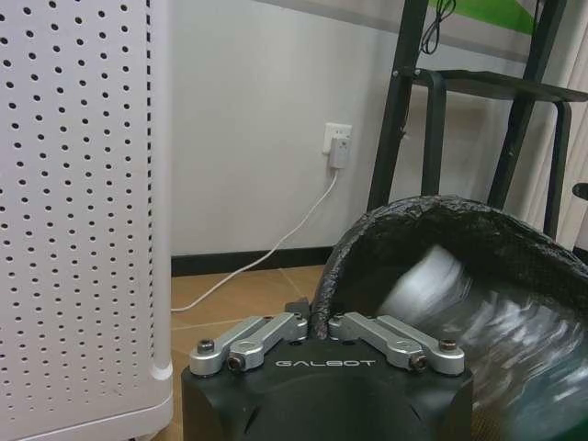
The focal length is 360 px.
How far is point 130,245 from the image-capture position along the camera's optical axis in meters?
0.379

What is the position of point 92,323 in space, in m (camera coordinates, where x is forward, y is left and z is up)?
(0.392, 0.219, -0.107)

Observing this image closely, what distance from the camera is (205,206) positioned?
3.141ft

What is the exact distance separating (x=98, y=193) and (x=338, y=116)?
31.18 inches

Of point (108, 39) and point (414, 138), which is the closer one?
point (108, 39)

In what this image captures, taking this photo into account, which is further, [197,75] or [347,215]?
[347,215]

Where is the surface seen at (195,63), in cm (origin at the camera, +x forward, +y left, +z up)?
(83.3, 22.8, 37.1)

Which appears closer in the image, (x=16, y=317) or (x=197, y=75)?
(x=16, y=317)

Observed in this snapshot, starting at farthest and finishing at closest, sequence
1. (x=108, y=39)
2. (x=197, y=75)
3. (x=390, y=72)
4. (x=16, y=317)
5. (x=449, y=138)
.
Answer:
(x=449, y=138)
(x=390, y=72)
(x=197, y=75)
(x=16, y=317)
(x=108, y=39)

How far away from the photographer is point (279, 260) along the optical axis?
109.6 cm

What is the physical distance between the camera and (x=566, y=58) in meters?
1.127

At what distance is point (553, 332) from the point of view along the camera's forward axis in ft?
0.859

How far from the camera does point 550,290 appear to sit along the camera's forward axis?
0.864ft

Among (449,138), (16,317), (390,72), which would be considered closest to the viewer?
(16,317)

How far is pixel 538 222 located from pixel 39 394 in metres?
1.500

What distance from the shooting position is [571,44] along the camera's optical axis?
1.115 meters

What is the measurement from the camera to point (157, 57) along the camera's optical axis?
1.111 ft

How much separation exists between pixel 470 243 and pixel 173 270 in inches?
33.02

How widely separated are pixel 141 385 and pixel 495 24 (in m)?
1.359

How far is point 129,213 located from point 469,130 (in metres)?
1.208

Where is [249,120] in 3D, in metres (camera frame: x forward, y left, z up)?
(0.927, 0.115, 0.265)

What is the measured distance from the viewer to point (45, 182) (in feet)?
1.073

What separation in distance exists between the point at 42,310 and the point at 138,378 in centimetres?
14.2
